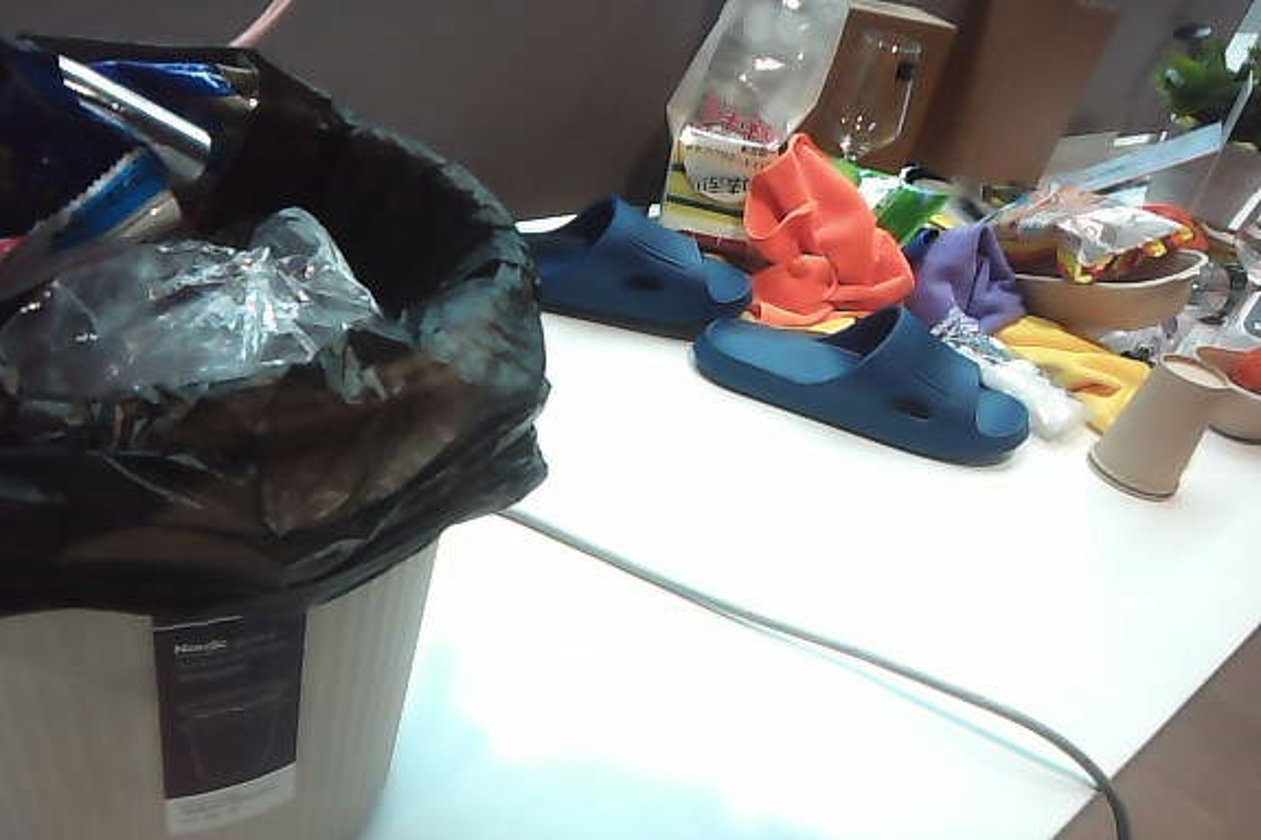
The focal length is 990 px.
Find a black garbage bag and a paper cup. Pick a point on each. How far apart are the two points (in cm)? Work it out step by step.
Black garbage bag: at (283, 483), depth ~ 22.7 cm
Paper cup: at (1145, 448), depth ~ 81.0 cm
Gap in the image plane ~ 52.9 cm
Depth gap = 81.0 - 22.7 = 58.3 cm
Straight-line distance = sqrt(gap in the image plane**2 + depth gap**2) = sqrt(52.9**2 + 58.3**2) = 78.7 cm
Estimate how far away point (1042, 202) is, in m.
0.996
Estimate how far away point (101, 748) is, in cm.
30.4
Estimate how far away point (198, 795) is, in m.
0.332
